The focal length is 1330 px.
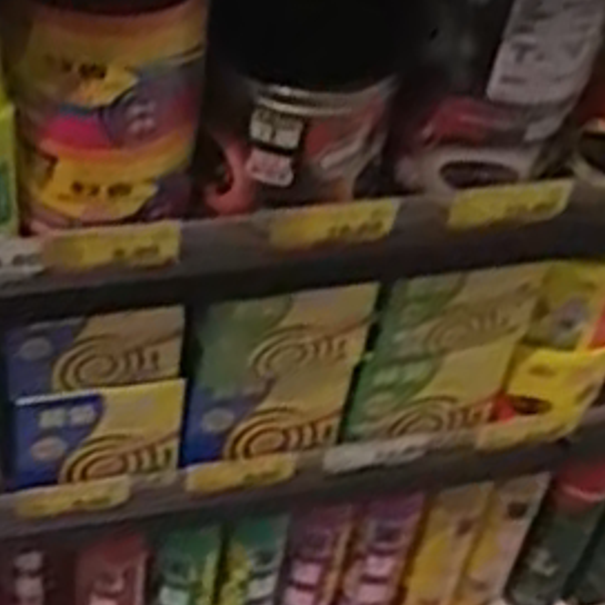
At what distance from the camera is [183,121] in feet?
2.940

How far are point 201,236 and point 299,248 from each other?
0.077m

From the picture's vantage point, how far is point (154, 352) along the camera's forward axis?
1.023 m

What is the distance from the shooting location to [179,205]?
3.155 ft

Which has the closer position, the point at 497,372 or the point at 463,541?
the point at 497,372

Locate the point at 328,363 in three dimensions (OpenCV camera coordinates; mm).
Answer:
(20, 50, 1090)

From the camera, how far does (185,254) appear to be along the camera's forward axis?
94.0cm

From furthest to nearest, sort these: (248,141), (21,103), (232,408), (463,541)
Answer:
1. (463,541)
2. (232,408)
3. (248,141)
4. (21,103)

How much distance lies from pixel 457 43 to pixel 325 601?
0.671 m

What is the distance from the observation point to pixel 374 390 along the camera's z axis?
1.141 meters

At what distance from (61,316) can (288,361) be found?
0.210 m

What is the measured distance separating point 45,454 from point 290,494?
0.801 ft

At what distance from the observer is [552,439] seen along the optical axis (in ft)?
4.161

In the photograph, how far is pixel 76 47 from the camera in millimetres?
813

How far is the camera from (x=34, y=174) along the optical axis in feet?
2.865

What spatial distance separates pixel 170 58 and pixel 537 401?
0.549 metres

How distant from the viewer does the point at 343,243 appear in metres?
0.986

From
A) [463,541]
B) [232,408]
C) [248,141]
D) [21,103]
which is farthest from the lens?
[463,541]

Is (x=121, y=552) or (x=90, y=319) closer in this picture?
(x=90, y=319)

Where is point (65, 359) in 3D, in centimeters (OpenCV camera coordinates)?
(-17.8, 4.3, 99.2)

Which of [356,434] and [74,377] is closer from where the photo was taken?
[74,377]

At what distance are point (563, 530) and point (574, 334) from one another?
36.2 cm

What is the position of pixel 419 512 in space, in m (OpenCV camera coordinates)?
(0.112, 0.205, 1.321)
